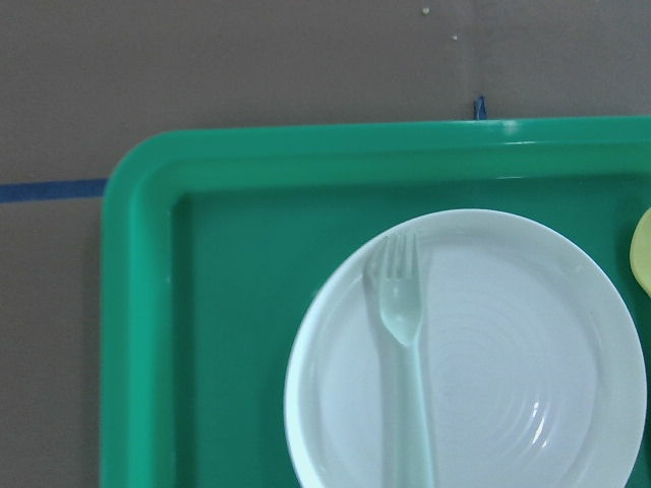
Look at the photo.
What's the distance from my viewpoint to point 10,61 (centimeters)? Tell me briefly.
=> The estimated depth of point 10,61 from the camera is 25.3cm.
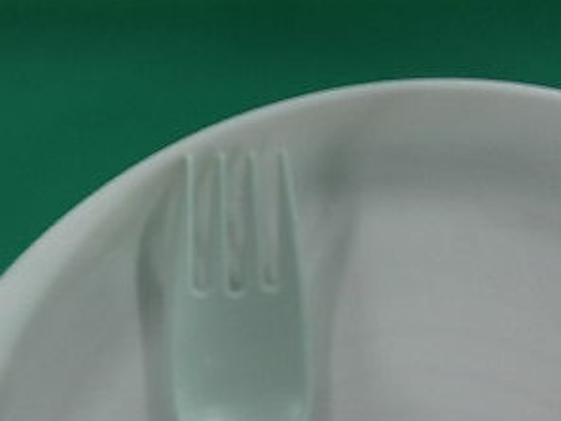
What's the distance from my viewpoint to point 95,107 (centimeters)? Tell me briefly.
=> The estimated depth of point 95,107 from the camera is 15.9cm.
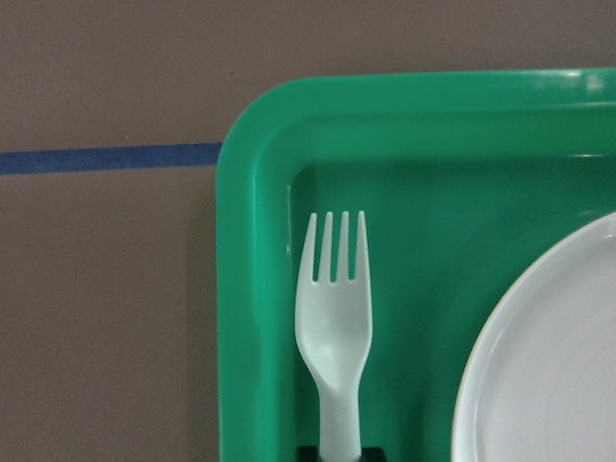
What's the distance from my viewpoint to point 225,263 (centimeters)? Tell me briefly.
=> The estimated depth of point 225,263 from the camera is 15.5cm.
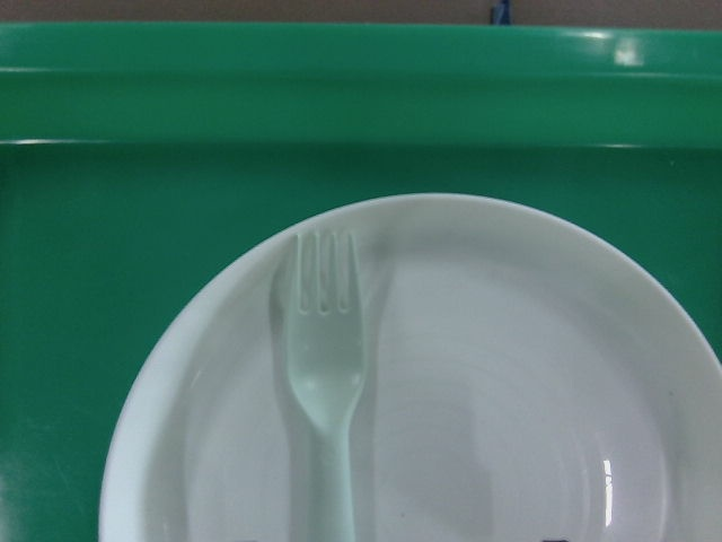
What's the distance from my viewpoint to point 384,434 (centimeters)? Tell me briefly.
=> The estimated depth of point 384,434 from the camera is 16.1cm.
